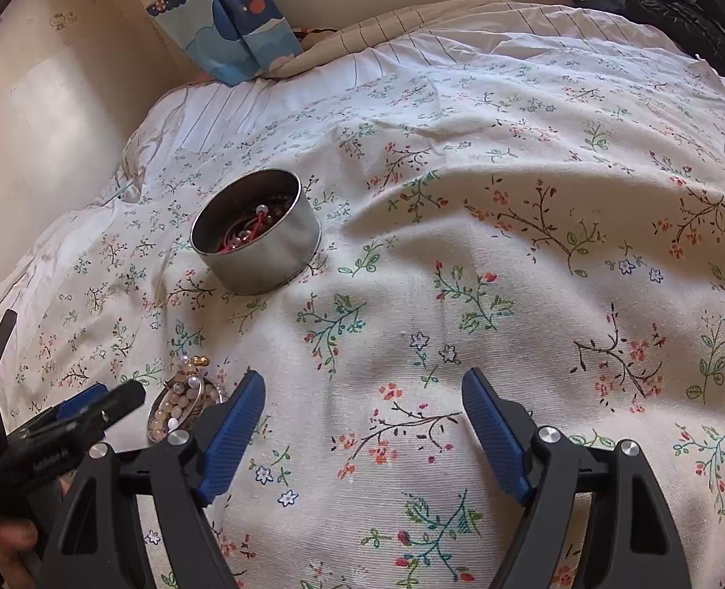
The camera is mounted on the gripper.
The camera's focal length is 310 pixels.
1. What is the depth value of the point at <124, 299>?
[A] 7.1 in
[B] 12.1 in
B
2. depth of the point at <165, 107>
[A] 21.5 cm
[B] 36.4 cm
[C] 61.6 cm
C
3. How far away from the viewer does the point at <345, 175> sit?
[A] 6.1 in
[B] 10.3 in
B
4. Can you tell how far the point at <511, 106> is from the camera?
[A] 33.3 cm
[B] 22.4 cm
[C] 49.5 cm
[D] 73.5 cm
B
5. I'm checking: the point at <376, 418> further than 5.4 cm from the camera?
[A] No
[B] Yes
B
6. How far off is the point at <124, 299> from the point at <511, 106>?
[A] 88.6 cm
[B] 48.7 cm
B
